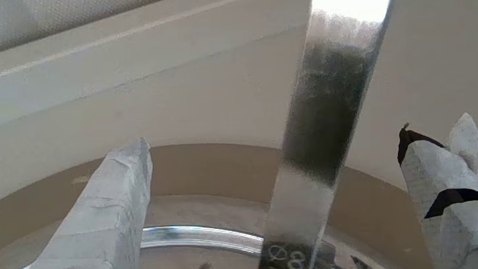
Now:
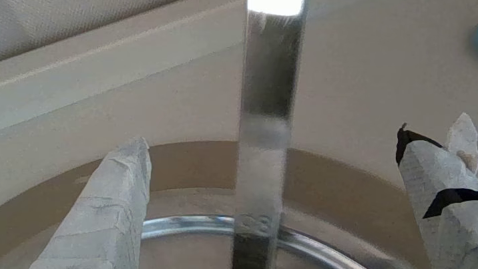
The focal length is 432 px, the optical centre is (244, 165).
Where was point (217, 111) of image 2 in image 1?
[232, 110]
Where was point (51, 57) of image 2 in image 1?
[56, 46]
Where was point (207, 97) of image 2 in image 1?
[222, 94]
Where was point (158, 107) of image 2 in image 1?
[169, 103]
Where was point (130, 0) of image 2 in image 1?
out of view
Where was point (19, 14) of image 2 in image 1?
[27, 0]
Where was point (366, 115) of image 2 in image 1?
[403, 120]
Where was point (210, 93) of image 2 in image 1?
[226, 90]
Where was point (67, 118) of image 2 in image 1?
[72, 112]
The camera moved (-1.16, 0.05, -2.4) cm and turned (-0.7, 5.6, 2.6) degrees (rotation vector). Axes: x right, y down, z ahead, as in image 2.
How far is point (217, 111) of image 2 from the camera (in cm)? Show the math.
Same point in image 1: (232, 110)
Lens distortion: small
With the camera's turn undone = (232, 110) rotated by (0.7, -5.6, -2.6) degrees = (187, 106)
Shift in x = 187 - 217 = -30 px
Pixels from centre = 187 - 244 = -57 px
Depth = (focal length * move right - pixels from centre * move ahead) / shift = (432 * (-1.16) - (-57) * (-2.4)) / (-30) = (-501.12 - 136.8) / (-30) = -637.92 / (-30) = 21.3 cm
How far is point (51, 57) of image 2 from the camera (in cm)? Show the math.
Same point in image 1: (56, 46)
Lens distortion: small
With the camera's turn undone = (56, 46) rotated by (0.7, -5.6, -2.6) degrees = (-3, 44)
Shift in x = -3 - 51 = -54 px
Pixels from centre = -3 - 244 = -247 px
Depth = (focal length * move right - pixels from centre * move ahead) / shift = (432 * (-1.16) - (-247) * (-2.4)) / (-54) = (-501.12 - 592.8) / (-54) = -1093.92 / (-54) = 20.3 cm
